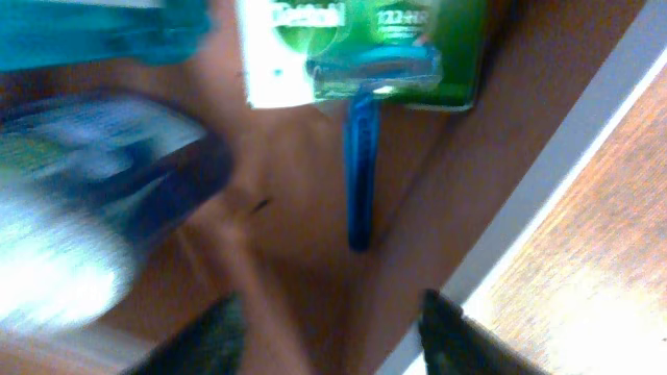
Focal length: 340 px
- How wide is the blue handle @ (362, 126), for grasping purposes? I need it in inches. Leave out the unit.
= 0.5
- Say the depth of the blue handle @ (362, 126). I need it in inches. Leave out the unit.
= 5.7
